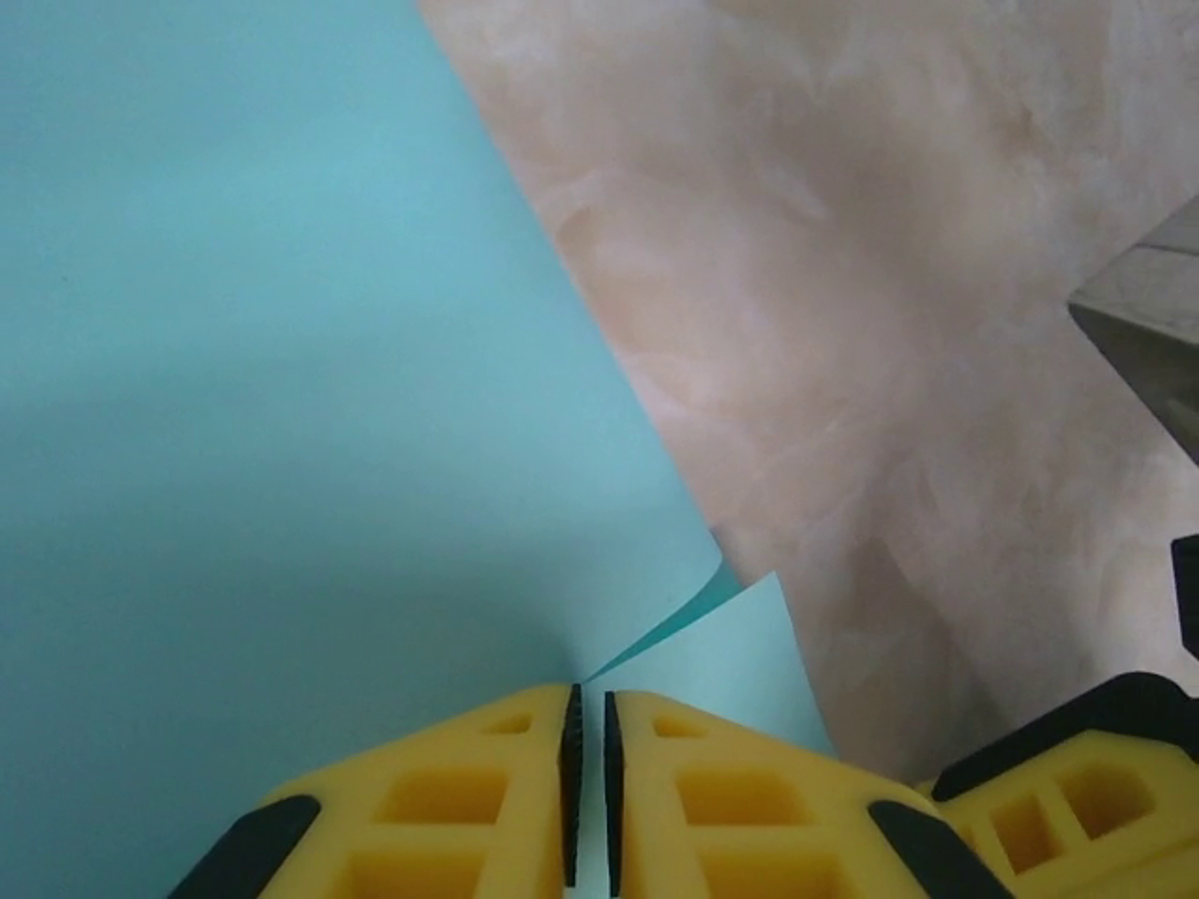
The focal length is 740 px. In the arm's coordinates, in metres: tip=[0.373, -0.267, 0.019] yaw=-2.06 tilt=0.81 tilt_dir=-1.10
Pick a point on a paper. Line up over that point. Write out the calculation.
Paper: at (343, 487)
Spot straight below the gripper: (575, 719)
Error right in the image ≈ -0.031 m
Error up in the image ≈ 0.029 m
Image right, in the arm's axes = (cos(yaw), sin(yaw)) = (cos(-2.06), sin(-2.06)) = (-0.470, -0.883)
Image up, in the arm's axes = (-sin(yaw), cos(yaw)) = (0.883, -0.470)
Move = error right × image right + error up × image up = -0.031 × (-0.470, -0.883) + 0.029 × (0.883, -0.470) = (0.040, 0.014) m
New position = tip + move = (0.373, -0.267) + (0.040, 0.014) = (0.413, -0.253) m
Length of the move = √(0.040² + 0.014²) = 0.042 m
Lined up already (within 0.02 m)? 0.042 ≥ 0.02, so no
